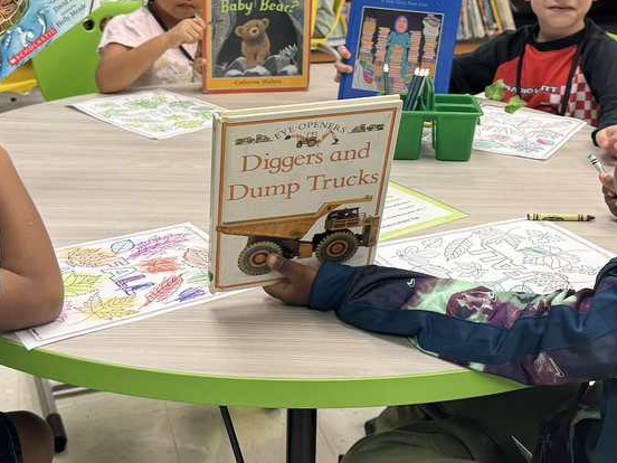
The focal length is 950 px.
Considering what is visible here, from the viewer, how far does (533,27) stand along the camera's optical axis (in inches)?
92.1

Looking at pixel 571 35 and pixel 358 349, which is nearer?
pixel 358 349

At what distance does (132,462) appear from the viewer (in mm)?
2199

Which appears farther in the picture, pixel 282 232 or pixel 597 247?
pixel 597 247

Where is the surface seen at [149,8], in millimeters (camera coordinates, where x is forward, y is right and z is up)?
(2350, -398, 558)

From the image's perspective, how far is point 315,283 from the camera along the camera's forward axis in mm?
1118

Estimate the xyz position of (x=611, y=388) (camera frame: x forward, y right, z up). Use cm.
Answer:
(110, 35, -18)

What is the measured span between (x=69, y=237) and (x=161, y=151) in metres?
0.42

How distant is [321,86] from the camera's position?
2.20m

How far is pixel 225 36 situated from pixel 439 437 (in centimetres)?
109

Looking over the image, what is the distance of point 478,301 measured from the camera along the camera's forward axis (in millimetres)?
1081

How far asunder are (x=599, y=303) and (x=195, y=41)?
1.41 m

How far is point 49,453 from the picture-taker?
4.77ft

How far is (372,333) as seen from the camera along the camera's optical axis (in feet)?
3.60

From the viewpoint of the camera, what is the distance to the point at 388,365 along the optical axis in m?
1.03

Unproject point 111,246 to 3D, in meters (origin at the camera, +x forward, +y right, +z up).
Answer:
(1.28, -0.26, -0.02)

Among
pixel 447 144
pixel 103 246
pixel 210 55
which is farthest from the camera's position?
pixel 210 55

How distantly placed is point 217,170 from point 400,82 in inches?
36.1

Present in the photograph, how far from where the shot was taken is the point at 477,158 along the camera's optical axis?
1.69 m

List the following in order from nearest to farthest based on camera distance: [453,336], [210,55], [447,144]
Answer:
[453,336] → [447,144] → [210,55]

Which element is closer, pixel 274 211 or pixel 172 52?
pixel 274 211

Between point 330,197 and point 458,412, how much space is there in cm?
45

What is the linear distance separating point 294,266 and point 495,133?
0.84 m
